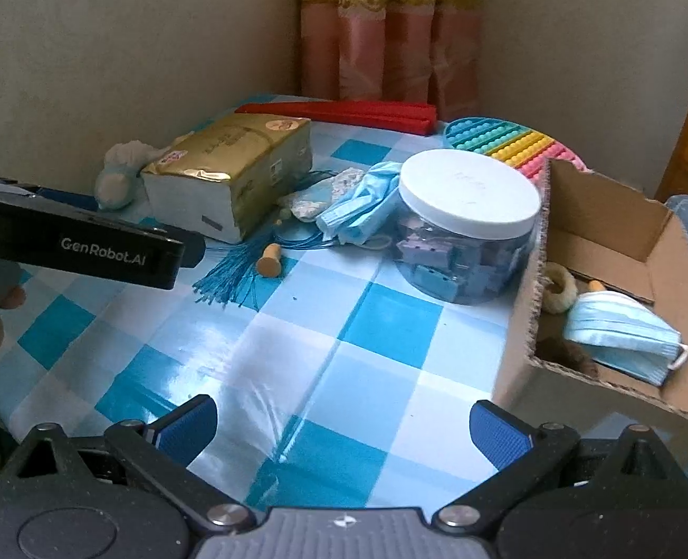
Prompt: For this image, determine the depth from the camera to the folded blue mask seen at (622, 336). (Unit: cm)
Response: 19.9 cm.

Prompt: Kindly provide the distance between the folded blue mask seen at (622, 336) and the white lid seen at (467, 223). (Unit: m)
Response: 0.124 m.

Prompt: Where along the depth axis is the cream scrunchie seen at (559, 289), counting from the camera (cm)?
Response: 26.8 cm.

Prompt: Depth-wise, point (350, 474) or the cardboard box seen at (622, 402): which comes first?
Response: The cardboard box seen at (622, 402).

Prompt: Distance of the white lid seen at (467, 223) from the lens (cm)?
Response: 22.3 cm.

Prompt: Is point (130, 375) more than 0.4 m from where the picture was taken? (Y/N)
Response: N.

